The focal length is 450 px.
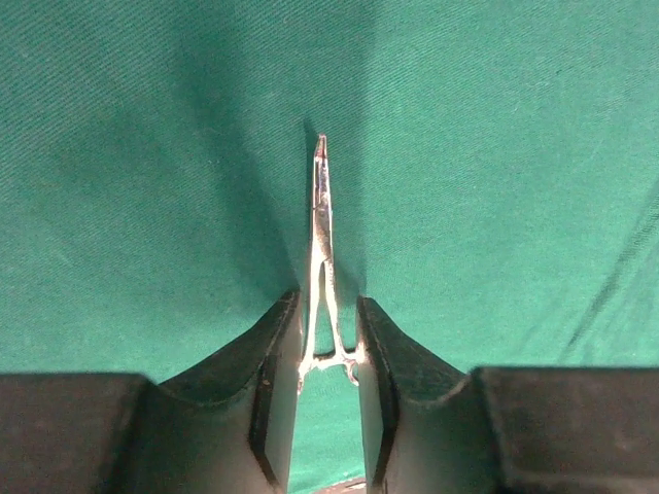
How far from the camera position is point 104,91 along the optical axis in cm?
9.2

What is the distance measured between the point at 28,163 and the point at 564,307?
19.6 cm

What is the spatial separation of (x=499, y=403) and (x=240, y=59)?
0.086m

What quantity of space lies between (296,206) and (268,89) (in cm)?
3.4

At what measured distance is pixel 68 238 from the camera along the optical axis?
113mm

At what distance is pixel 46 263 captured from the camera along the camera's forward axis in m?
0.117

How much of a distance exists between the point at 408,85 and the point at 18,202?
9.6 centimetres

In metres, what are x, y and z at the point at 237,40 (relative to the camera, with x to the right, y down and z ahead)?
(-0.019, -0.042, 0.091)

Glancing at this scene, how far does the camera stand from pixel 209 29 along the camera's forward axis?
0.088 meters

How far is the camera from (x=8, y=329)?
129 millimetres

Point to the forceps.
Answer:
(320, 220)

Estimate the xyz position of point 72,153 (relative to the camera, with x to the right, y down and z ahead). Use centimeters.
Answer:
(-5.7, -2.1, 9.9)

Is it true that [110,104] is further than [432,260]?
No

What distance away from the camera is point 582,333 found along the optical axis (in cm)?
20.9

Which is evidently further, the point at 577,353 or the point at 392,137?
the point at 577,353

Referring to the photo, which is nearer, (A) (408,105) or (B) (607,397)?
(B) (607,397)

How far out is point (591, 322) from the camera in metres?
0.204

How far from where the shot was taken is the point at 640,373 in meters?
0.034
